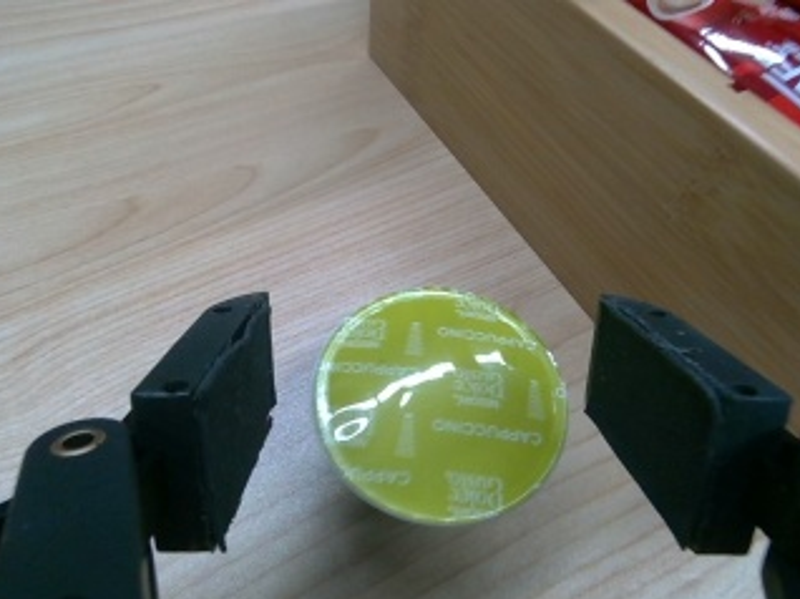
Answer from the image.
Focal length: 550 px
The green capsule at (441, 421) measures 4.8 cm across.
